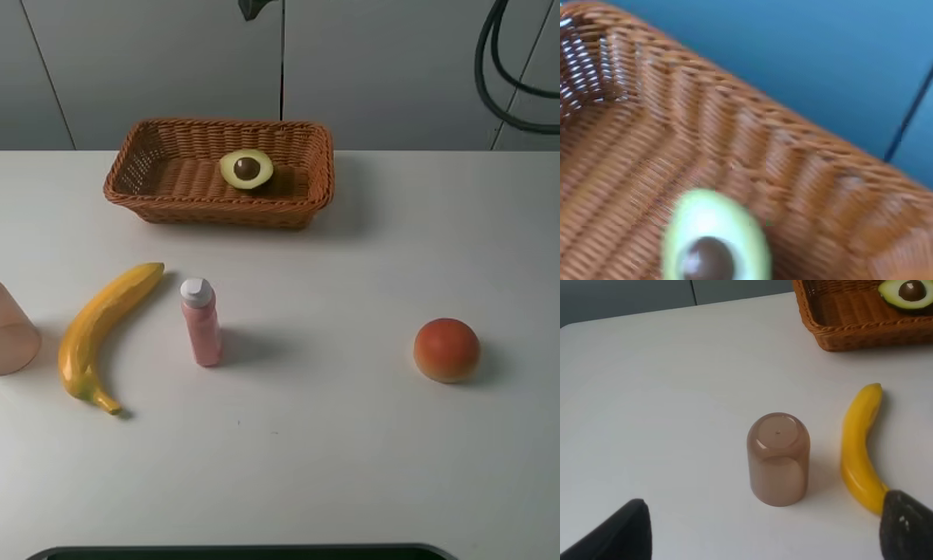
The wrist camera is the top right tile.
**Question:** Say which is nearer to the lens: the point at 708,213 or the point at 900,75. Return JSON.
**Answer:** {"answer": "point at 708,213"}

**Question:** Say which is nearer to the lens: the point at 659,195 or the avocado near 715,262. Return JSON.
**Answer:** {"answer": "avocado near 715,262"}

**Question:** Say which is nearer to the lens: the point at 658,147 or the basket near 872,205. Return JSON.
**Answer:** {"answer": "basket near 872,205"}

**Question:** Say which is nearer to the lens: the point at 836,265 or the point at 659,13. Return JSON.
**Answer:** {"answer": "point at 836,265"}

**Question:** Give me the depth of the point at 635,78. Give it in centimeters. Return JSON.
**Answer:** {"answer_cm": 46.1}

**Question:** Taking depth into account, what's the distance between the point at 659,195 and the point at 635,78? Give it in centimeters. Return JSON.
**Answer:** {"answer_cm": 8.5}

